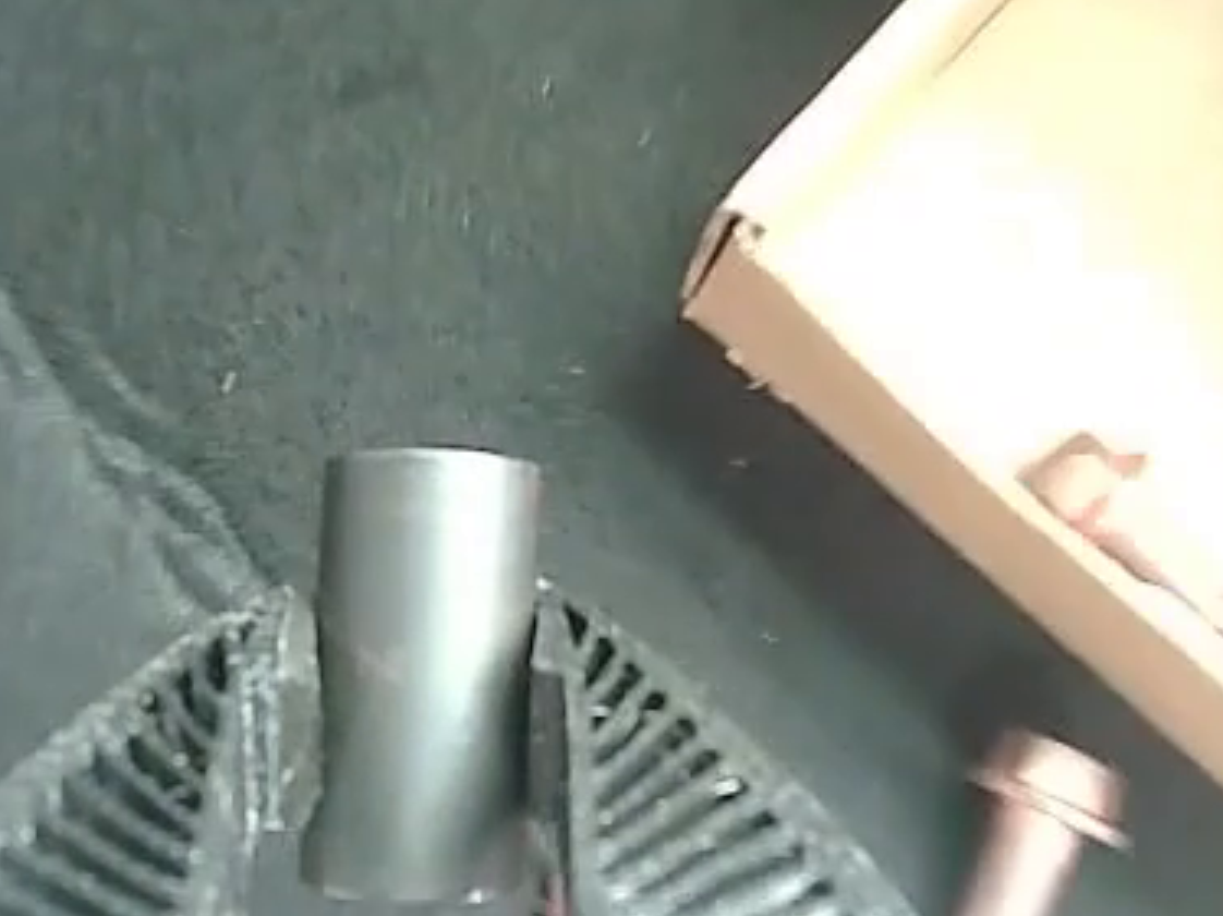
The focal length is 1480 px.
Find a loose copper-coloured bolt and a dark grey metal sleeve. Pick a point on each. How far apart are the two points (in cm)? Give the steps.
Loose copper-coloured bolt: pixel (1031, 875), depth ≈ 21.1 cm
Dark grey metal sleeve: pixel (426, 695), depth ≈ 12.5 cm
Offset across the image ≈ 9.4 cm
Depth offset = 21.1 − 12.5 = 8.6 cm
Straight-line distance = √(offset across the image² + depth offset²) = √(9.4² + 8.6²) = 12.7 cm
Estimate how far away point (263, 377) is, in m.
0.236
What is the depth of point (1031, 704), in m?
0.224
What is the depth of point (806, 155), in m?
0.187
